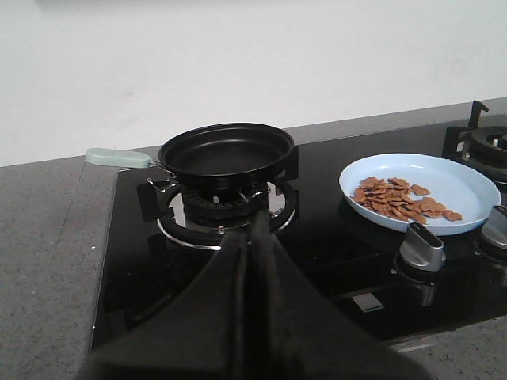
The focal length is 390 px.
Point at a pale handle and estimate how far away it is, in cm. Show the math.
Position in the image: (117, 157)
Opposite edges: (85, 155), (152, 161)
Size in pixels = √((152 − 85)² + (161 − 155)²) = 67 px
Physical size ≈ 6.8 cm
Depth = focal length × physical size ÷ size in pixels = 390 × 6.8 ÷ 67 = 39.6 cm
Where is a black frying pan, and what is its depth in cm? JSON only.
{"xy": [226, 151], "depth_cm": 53.4}
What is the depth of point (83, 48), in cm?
63.2
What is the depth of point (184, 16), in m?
0.646
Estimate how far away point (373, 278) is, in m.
0.380
